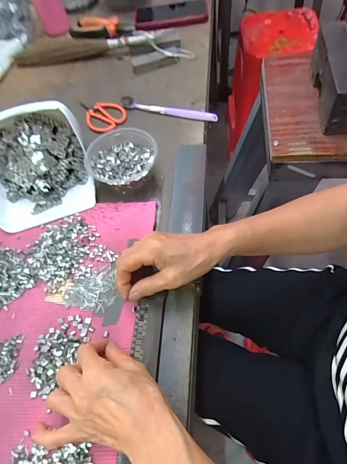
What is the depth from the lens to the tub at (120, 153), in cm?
45.8
